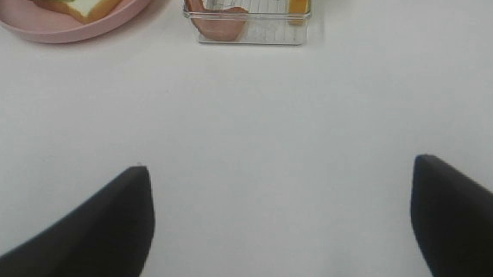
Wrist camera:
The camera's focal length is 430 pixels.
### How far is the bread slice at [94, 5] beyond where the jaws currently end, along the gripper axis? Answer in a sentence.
Ignoring sideways offset, the bread slice at [94, 5] is ahead of the fingertips along the tool axis by 0.380 m.

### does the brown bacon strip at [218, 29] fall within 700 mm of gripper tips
yep

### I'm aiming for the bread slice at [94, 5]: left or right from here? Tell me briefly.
The bread slice at [94, 5] lies to the gripper's left.

